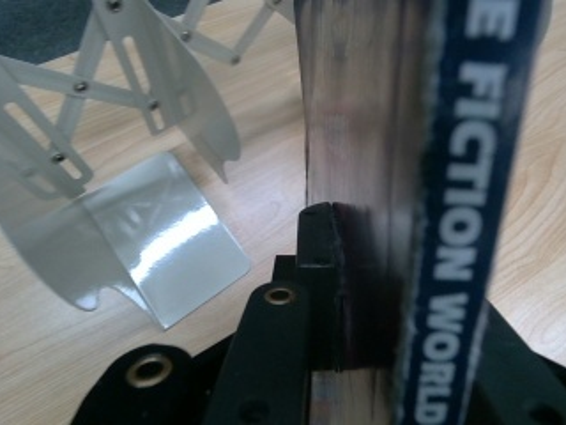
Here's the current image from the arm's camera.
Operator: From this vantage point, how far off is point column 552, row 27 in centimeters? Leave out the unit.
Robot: 44.6
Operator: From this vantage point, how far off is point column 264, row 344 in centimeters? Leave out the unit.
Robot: 6.3
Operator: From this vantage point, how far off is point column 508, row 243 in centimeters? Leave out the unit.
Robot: 34.1
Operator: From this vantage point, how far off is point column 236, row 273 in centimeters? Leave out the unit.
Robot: 31.8
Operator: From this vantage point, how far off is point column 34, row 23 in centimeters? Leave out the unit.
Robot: 117.3
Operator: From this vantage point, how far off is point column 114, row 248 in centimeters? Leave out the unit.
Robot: 31.9
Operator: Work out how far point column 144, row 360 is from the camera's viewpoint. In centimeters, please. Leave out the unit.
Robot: 6.3
